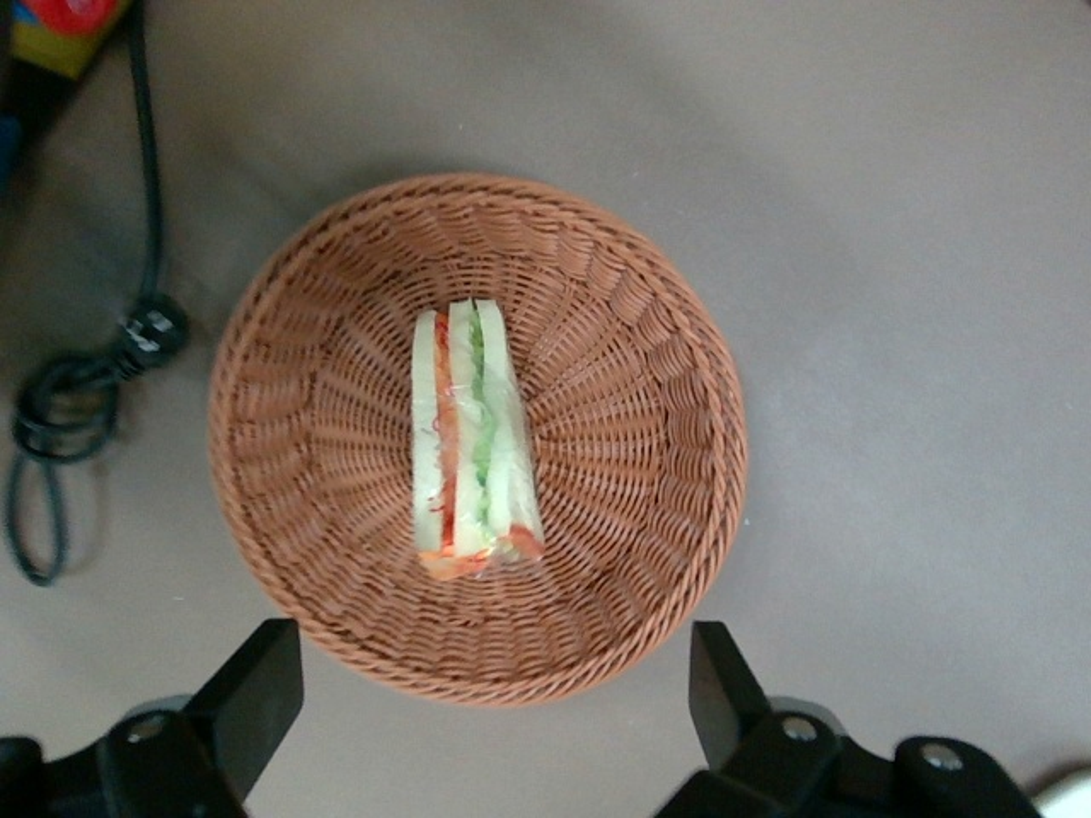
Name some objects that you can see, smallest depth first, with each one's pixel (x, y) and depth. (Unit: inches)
1. wrapped sandwich: [476, 508], 11.3 in
2. brown wicker basket: [631, 389], 14.9 in
3. black coiled cable: [65, 413], 16.9 in

